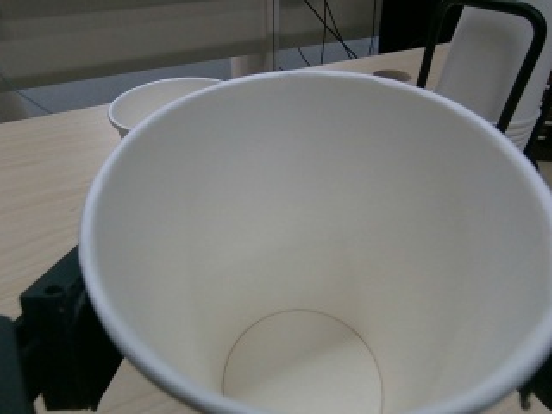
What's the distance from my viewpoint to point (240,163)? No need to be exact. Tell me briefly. Close to 11 centimetres.
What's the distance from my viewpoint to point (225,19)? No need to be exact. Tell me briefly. Close to 155 centimetres.
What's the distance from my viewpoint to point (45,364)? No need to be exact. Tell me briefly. Close to 7 centimetres.
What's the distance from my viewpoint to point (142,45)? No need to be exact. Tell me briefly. Close to 148 centimetres.
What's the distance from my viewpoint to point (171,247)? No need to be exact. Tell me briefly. Close to 9 centimetres.
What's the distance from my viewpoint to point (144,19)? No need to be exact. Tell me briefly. Close to 143 centimetres.
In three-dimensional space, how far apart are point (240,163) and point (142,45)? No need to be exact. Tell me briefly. Best guess: 160 centimetres.
